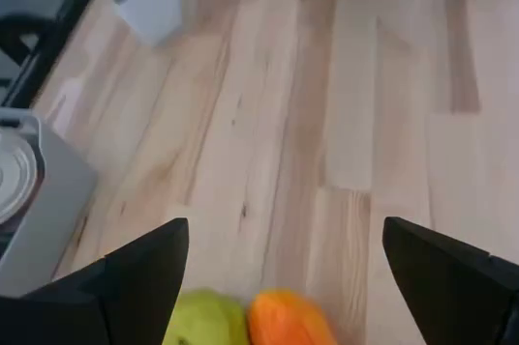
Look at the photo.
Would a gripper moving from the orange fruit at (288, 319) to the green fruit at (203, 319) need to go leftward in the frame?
yes
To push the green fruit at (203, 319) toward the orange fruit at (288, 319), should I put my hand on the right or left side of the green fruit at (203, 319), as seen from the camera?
left
